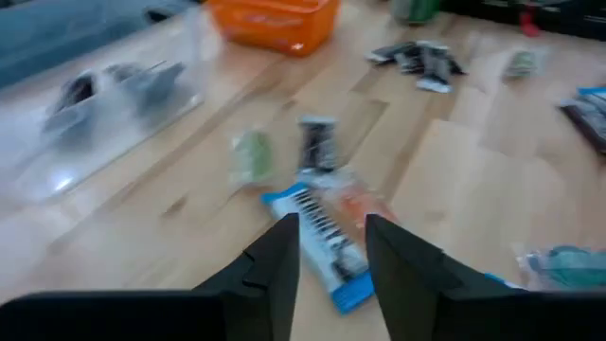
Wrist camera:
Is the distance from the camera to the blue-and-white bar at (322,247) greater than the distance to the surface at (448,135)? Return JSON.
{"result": false}
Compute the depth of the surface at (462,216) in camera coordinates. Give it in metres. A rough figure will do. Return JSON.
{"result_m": 0.21}
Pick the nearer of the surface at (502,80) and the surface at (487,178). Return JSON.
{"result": "surface at (487,178)"}
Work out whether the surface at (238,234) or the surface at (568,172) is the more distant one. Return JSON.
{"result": "surface at (568,172)"}
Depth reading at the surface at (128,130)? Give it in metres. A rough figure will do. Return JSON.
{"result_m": 0.27}
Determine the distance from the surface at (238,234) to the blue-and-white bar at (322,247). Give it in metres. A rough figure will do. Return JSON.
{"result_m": 0.06}
